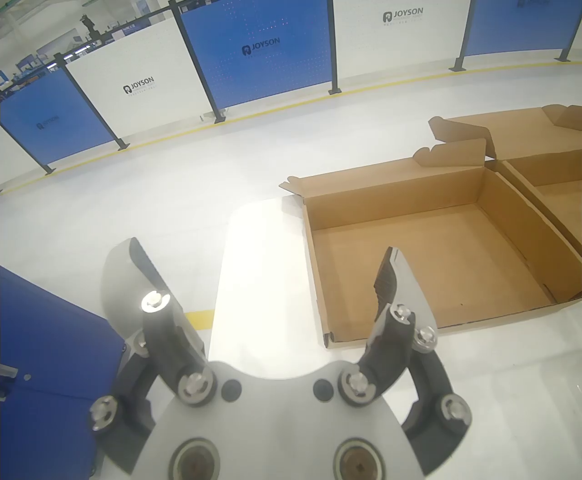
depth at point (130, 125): 281.6 cm
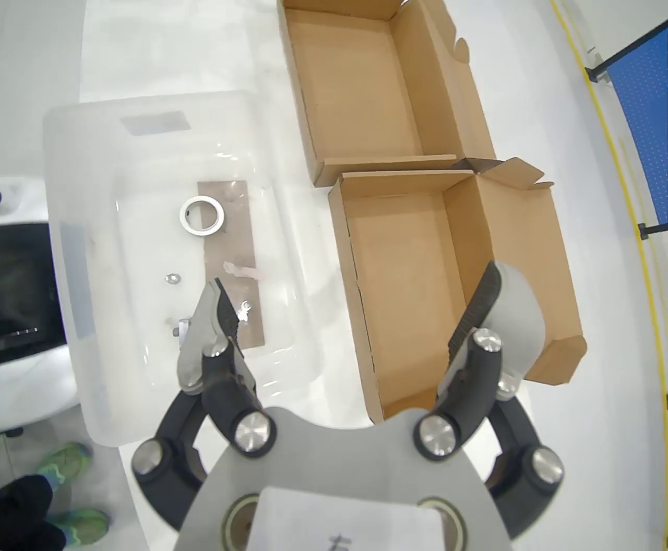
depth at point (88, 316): 25.4 cm
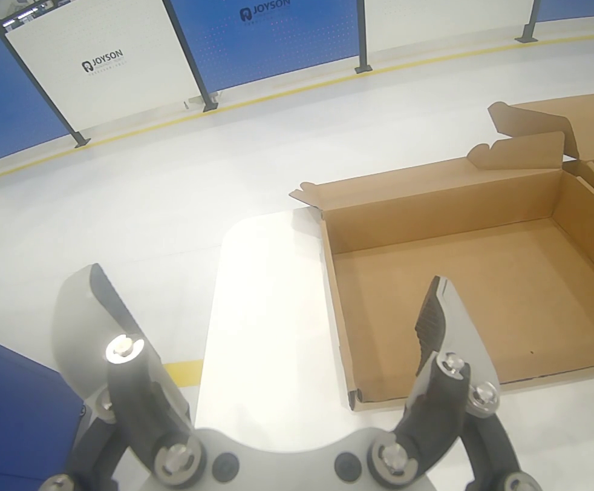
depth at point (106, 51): 251.5 cm
